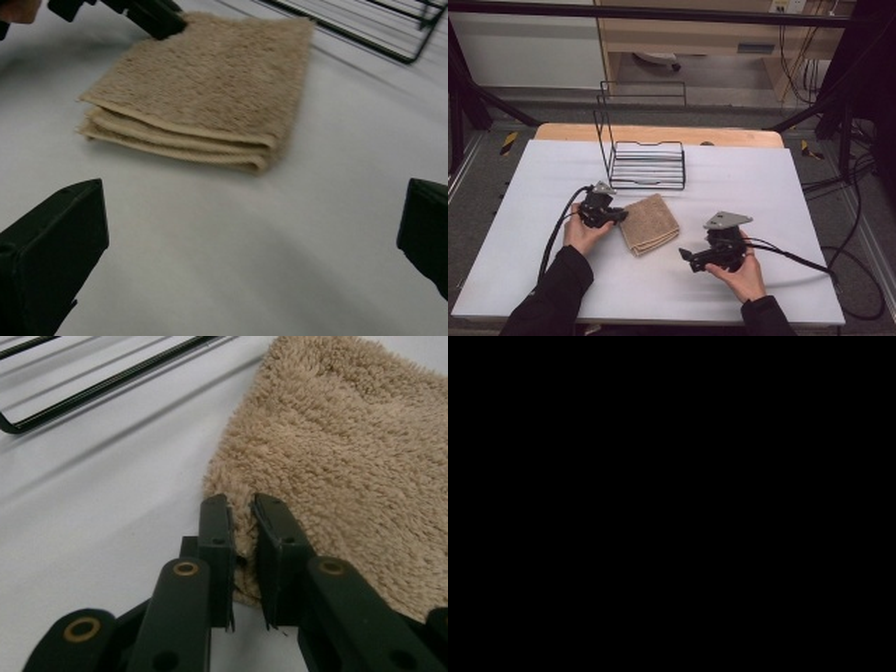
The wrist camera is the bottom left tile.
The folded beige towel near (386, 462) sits 10.7 cm from the camera.
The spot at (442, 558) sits 9.6 cm from the camera.
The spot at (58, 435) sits 12.0 cm from the camera.
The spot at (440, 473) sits 10.8 cm from the camera.
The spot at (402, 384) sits 12.9 cm from the camera.
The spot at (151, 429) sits 12.9 cm from the camera.
